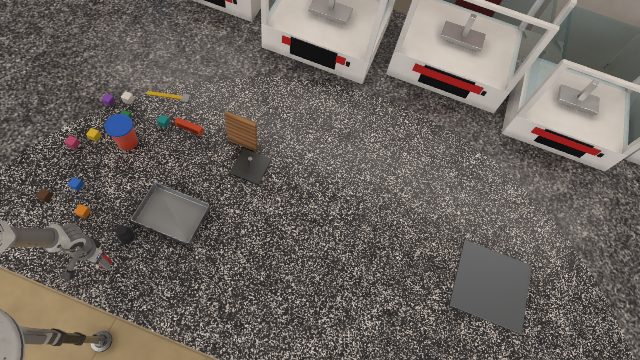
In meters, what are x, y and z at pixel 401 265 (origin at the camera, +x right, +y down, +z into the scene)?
(0.292, 0.307, 1.579)

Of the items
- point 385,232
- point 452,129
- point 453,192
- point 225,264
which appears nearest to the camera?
point 225,264

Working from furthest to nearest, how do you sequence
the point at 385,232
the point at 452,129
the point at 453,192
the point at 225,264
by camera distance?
the point at 452,129
the point at 453,192
the point at 385,232
the point at 225,264

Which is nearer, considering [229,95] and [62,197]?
[62,197]

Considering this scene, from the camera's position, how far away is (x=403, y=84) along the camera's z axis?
1.956 meters

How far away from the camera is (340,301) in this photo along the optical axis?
149.9cm

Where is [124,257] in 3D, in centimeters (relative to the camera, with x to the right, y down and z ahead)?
(-66.1, 26.2, 148.9)

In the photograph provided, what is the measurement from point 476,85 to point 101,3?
1.690 metres

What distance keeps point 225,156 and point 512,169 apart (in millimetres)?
1164

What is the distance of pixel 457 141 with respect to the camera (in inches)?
72.75

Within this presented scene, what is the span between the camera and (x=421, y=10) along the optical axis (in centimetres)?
196.8

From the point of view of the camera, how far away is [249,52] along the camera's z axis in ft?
6.384

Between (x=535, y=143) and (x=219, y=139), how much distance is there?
1.314m

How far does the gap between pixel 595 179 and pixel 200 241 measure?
1.608 metres

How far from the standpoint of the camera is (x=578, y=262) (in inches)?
65.23

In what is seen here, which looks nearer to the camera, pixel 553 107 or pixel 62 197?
pixel 62 197

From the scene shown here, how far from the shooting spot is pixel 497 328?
1.514m

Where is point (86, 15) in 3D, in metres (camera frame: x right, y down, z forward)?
(-1.030, -0.726, 1.943)

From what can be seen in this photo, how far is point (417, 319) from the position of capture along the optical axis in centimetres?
149.9

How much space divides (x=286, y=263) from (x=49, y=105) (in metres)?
1.121

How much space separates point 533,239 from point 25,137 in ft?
6.418

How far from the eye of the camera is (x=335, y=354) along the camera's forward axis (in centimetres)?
142.1

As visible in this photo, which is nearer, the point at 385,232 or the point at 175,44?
the point at 385,232
